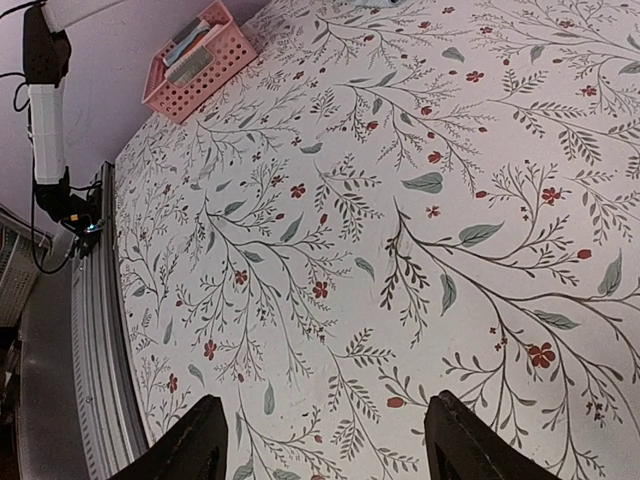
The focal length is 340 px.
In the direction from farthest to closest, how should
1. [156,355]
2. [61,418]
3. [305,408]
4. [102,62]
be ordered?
[102,62] > [61,418] > [156,355] > [305,408]

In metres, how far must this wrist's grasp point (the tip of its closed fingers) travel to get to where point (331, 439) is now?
0.135

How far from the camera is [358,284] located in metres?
0.244

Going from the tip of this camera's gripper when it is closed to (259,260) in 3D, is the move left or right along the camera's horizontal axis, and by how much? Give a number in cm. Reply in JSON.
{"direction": "left", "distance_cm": 5.7}

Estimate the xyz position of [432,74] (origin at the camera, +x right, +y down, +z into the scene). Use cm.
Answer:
(10.9, -16.0, 29.6)

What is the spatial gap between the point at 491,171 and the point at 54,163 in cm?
65.1

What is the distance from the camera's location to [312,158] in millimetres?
327

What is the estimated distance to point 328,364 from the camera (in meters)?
0.227

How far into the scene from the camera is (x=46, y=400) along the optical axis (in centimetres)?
44.1

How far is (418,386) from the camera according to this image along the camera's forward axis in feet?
0.624

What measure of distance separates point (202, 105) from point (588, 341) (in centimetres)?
60.8

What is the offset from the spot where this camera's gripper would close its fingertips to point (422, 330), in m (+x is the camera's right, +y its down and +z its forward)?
(0.063, 0.007, 0.112)

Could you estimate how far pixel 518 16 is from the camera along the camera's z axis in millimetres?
272

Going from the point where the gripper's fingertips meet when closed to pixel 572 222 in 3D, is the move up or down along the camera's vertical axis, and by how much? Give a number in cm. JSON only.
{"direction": "up", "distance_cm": 6.2}

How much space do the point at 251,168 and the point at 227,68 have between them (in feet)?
0.856

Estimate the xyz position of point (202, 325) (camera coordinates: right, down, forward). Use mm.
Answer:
(-114, 84, 307)

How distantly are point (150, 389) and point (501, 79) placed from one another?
0.461 m

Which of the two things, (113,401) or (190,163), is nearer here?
(113,401)

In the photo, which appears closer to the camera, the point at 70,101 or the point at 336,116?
the point at 336,116

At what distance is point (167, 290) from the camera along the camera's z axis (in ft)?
1.177

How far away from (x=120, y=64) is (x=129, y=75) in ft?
0.120

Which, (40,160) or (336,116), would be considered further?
(40,160)

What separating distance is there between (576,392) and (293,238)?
0.243m

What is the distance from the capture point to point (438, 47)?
1.017 ft

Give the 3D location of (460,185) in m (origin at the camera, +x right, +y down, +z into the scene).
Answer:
(0.102, -0.038, 0.234)

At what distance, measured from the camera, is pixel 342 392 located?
21.3 cm

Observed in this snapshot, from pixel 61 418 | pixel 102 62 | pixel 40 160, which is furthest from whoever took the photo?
pixel 102 62
